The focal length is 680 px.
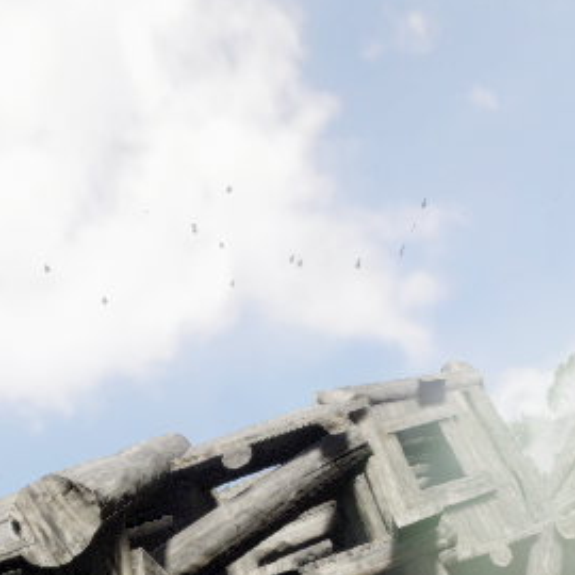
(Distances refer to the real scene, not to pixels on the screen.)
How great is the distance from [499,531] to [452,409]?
1.94 m

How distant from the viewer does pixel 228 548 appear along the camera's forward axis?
280 inches

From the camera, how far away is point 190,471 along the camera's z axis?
9914 mm

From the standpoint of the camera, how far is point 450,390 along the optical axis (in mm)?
10460

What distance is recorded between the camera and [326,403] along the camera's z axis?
9345 millimetres

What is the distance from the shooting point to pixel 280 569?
6.52 m

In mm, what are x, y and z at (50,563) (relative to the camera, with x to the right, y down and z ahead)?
(-1444, 1732, 4286)

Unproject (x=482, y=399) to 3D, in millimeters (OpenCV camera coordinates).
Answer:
(3071, 1779, 10218)

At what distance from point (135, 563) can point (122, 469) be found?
736 mm

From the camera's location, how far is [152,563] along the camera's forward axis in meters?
5.35

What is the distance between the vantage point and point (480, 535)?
9.09m

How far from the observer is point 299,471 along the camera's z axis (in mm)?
7423

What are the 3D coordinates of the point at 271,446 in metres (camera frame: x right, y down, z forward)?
(-0.19, 2.40, 10.03)

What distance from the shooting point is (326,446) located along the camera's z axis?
7584 mm
